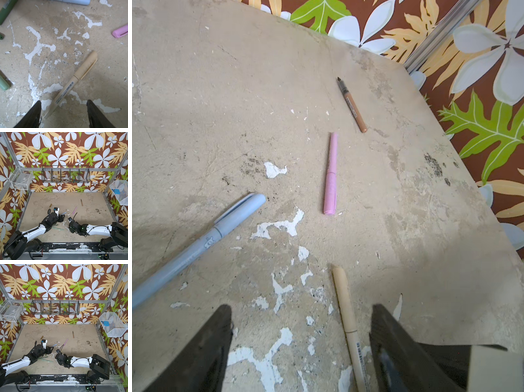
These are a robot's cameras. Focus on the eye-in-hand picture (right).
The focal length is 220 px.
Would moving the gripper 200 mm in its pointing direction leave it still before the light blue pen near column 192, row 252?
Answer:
no
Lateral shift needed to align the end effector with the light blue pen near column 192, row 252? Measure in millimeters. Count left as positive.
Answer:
86
